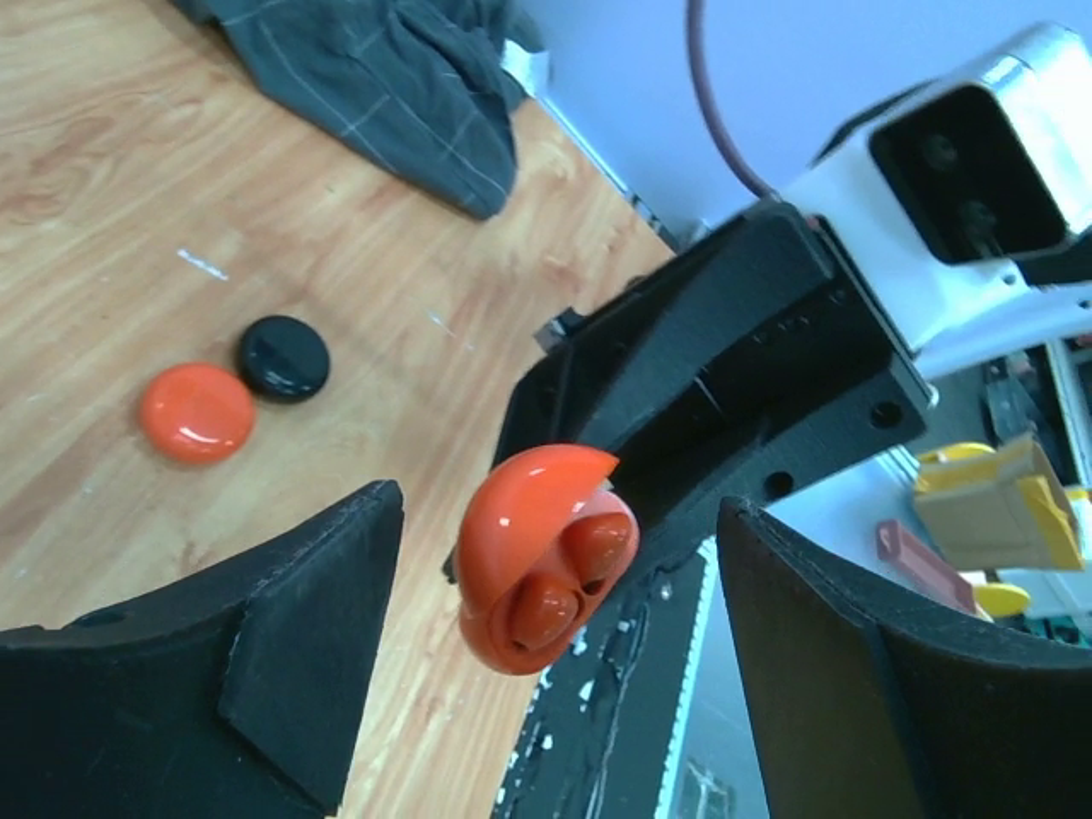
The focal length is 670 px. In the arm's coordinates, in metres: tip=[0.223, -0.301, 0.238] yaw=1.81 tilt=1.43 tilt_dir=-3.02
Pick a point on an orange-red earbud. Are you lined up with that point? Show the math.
Orange-red earbud: at (548, 538)
Where the gripper would land if lowered vertically: (553, 498)
Error right in the picture: about -0.008 m
Error up in the picture: about -0.015 m
Picture right, in the arm's axes = (cos(yaw), sin(yaw)) = (cos(1.81), sin(1.81)) = (-0.237, 0.972)
Picture up, in the arm's axes = (-sin(yaw), cos(yaw)) = (-0.972, -0.237)
Move = error right * picture right + error up * picture up = -0.008 * (-0.237, 0.972) + (-0.015) * (-0.972, -0.237) = (0.016, -0.004) m
Goal = tip + move = (0.223, -0.301) + (0.016, -0.004) = (0.239, -0.305) m
Length of the move = sqrt(0.016^2 + (-0.004)^2) = 0.016 m
Lined up (within 0.02 m)? 0.016 < 0.02, so yes
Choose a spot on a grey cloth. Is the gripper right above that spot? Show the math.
Grey cloth: at (403, 77)
Where the gripper would land if lowered vertically: (553, 498)
Error right in the picture: about 0.002 m
Error up in the picture: about 0.375 m
Picture right, in the arm's axes = (cos(yaw), sin(yaw)) = (cos(1.81), sin(1.81)) = (-0.237, 0.972)
Picture up, in the arm's axes = (-sin(yaw), cos(yaw)) = (-0.972, -0.237)
Move = error right * picture right + error up * picture up = 0.002 * (-0.237, 0.972) + 0.375 * (-0.972, -0.237) = (-0.365, -0.087) m
Goal = tip + move = (0.223, -0.301) + (-0.365, -0.087) = (-0.142, -0.388) m
Length of the move = sqrt((-0.365)^2 + (-0.087)^2) = 0.375 m
Lined up (within 0.02 m)? 0.375 >= 0.02, so no
